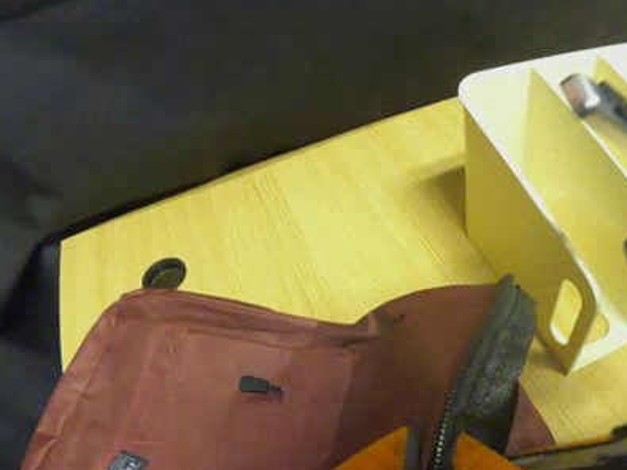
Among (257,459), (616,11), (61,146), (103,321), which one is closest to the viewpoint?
(257,459)

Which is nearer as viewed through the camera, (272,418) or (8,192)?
(272,418)

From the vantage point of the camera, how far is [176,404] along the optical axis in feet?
1.112

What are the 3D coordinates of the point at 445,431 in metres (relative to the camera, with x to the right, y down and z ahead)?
(0.034, 0.062, 0.127)

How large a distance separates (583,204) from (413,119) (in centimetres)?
32.0

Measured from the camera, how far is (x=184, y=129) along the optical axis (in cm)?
55.1

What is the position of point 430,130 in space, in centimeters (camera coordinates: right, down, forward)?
(15.7, -16.2, 66.5)

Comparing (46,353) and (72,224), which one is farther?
(72,224)

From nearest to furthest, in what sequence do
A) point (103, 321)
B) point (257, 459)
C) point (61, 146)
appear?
point (257, 459) < point (103, 321) < point (61, 146)

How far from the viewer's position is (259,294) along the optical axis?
0.532 m

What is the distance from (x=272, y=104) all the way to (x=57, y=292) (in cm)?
36.9

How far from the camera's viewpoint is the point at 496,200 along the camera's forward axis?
424 millimetres

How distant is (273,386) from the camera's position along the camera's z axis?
0.345 m

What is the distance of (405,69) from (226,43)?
0.228 m

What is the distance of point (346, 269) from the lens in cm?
53.4

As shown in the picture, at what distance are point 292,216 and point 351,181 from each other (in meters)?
0.090

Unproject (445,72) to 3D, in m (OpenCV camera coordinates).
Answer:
(0.162, -0.239, 0.605)

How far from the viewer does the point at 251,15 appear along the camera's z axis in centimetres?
45.5

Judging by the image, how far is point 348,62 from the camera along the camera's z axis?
21.56 inches

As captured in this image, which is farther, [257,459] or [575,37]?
[575,37]

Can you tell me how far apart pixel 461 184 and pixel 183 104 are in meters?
0.340

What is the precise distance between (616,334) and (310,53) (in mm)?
452

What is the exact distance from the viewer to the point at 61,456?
0.980ft
